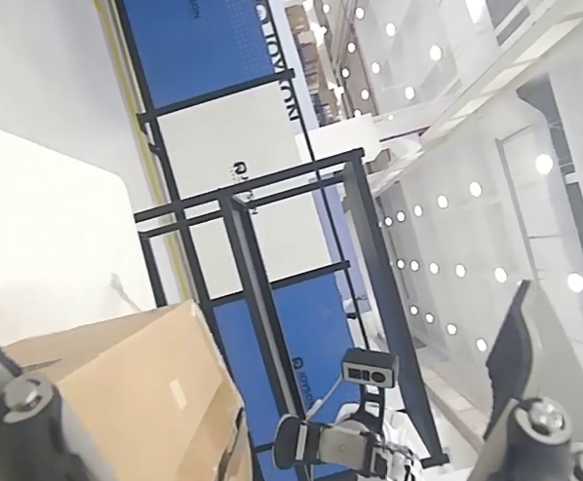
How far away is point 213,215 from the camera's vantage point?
1.494 metres

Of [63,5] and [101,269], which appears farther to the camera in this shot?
[63,5]

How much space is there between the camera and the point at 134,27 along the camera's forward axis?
126.14 inches

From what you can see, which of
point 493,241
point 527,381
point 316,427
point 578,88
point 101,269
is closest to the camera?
point 527,381

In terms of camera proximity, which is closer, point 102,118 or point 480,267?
point 102,118

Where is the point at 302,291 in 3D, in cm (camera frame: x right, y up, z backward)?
(7.7, -35.5, -323.0)

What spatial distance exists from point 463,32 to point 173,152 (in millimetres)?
4578

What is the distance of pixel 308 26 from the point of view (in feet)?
22.554

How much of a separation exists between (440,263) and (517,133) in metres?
2.330

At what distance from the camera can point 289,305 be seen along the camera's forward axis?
3235 millimetres

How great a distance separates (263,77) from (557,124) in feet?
14.082

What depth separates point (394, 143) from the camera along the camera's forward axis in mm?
7286

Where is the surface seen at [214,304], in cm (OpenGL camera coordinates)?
(-54.0, -45.1, -328.7)

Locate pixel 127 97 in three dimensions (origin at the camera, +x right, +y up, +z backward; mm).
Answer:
(-1076, 934, -3085)

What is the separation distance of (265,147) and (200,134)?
1.504ft

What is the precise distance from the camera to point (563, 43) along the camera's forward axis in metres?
5.515

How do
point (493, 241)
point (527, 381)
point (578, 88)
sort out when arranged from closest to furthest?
point (527, 381) → point (578, 88) → point (493, 241)

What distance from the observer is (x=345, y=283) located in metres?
3.239

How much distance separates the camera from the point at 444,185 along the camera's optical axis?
24.635 ft

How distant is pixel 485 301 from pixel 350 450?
7.282 m

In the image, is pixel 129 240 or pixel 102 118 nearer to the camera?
pixel 129 240

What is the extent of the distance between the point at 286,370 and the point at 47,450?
4.422 ft

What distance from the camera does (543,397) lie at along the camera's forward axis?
0.083 metres
